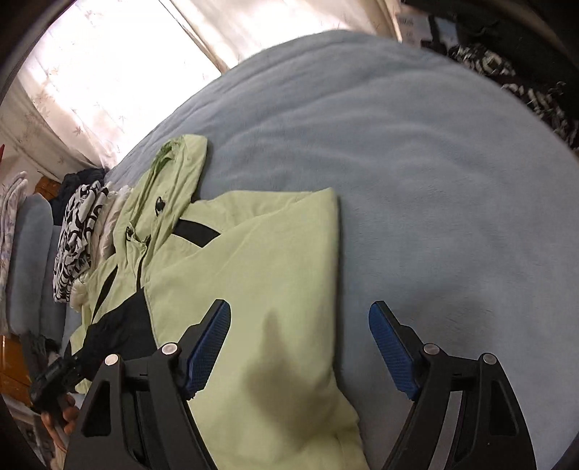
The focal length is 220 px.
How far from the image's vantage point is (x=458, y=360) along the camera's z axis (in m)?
0.063

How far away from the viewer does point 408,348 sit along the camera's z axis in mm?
74

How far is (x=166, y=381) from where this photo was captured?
0.185 feet

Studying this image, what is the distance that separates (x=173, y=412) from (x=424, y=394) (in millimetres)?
77

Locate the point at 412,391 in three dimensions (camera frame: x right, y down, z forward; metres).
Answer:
(0.042, 0.051, 0.060)

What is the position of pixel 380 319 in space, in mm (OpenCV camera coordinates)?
(41, 35, 99)

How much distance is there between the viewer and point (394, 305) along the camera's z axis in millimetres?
154

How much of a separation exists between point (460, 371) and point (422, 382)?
0.061ft

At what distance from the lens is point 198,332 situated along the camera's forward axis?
8.4 cm

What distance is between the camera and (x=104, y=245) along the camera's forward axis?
0.407 meters

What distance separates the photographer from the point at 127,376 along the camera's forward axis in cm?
5.5

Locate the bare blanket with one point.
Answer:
[434, 181]

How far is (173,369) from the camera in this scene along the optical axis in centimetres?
6.5
